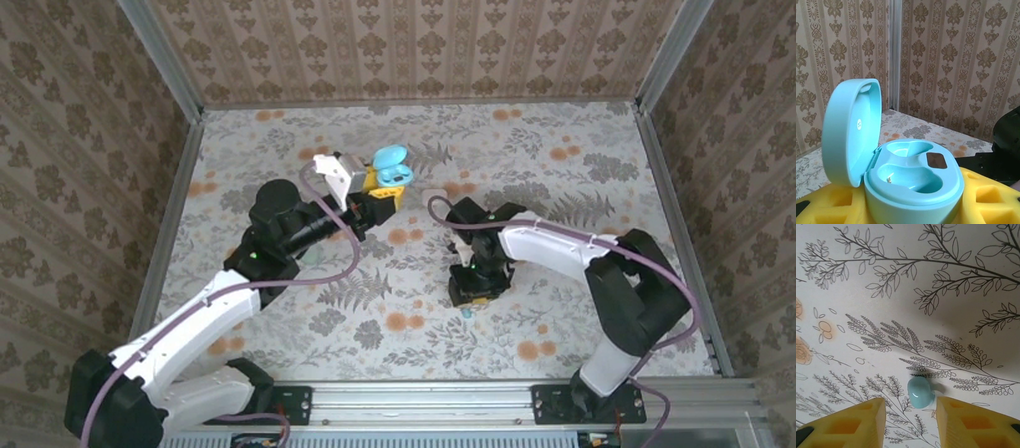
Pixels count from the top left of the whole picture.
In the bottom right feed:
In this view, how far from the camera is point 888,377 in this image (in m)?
0.13

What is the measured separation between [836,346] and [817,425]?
0.07 m

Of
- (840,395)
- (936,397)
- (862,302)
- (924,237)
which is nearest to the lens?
(924,237)

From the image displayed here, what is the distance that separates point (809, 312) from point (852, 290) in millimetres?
38

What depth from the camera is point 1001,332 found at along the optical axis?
89mm

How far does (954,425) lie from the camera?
0.205ft

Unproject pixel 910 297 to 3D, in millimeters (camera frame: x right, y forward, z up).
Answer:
(1, 93, 19)

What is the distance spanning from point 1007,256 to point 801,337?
13.4 cm

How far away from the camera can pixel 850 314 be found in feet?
0.35

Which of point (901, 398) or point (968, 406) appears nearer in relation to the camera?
point (968, 406)

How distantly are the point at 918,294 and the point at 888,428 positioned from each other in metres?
0.13

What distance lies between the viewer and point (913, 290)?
90 mm

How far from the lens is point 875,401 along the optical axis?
84mm

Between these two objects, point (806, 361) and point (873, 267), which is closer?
point (873, 267)

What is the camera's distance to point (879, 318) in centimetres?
10.4

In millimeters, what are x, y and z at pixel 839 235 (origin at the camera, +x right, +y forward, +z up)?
(-32, 86, 48)

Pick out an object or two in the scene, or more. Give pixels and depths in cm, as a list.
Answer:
- table (898, 294): 9.3 cm
- earbud (920, 392): 11.0 cm

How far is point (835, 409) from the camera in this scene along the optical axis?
170 millimetres
